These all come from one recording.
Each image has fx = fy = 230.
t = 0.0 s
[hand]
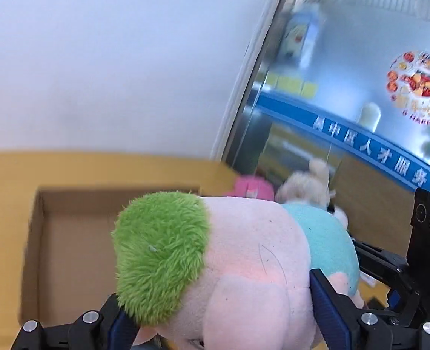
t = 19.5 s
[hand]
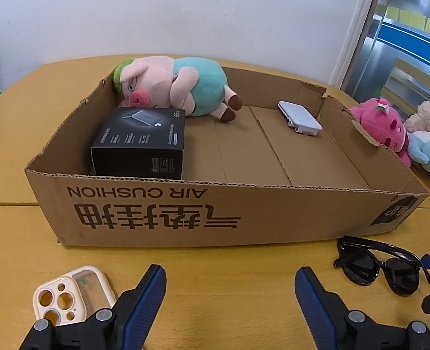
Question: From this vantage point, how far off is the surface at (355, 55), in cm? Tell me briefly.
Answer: Close to 85.8 cm.

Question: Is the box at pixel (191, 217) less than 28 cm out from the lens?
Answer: Yes

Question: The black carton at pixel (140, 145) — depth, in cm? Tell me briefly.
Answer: About 22.9 cm from the camera.

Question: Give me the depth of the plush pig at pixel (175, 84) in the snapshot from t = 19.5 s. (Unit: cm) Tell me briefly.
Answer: About 31.4 cm.

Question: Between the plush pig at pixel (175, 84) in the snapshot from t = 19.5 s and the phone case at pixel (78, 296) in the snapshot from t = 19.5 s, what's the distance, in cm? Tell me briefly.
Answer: That's roughly 28.5 cm.

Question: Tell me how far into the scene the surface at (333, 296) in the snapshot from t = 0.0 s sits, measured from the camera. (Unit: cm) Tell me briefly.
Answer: It's 8.0 cm away.

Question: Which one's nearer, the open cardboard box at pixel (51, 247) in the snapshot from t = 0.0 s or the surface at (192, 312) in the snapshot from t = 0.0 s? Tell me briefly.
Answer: The nearer one is the surface at (192, 312) in the snapshot from t = 0.0 s.

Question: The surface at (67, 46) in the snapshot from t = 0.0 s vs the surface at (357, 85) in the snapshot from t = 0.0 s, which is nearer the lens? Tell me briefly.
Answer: The nearer one is the surface at (67, 46) in the snapshot from t = 0.0 s.

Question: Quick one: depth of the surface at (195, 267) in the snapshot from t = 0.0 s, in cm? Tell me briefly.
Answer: Estimated at 8.5 cm.

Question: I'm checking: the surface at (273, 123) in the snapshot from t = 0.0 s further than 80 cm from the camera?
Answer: Yes

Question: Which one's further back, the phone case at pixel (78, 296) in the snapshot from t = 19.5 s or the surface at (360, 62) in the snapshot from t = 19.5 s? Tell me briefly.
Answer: The surface at (360, 62) in the snapshot from t = 19.5 s lies farther out.

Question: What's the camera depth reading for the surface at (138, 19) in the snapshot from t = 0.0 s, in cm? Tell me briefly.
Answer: I'd estimate 72.9 cm.

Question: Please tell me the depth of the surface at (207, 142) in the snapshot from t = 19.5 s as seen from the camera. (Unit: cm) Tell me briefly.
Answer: Maybe 33.6 cm.

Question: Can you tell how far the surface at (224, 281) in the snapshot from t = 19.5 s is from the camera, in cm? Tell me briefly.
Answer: 18.7 cm or so.

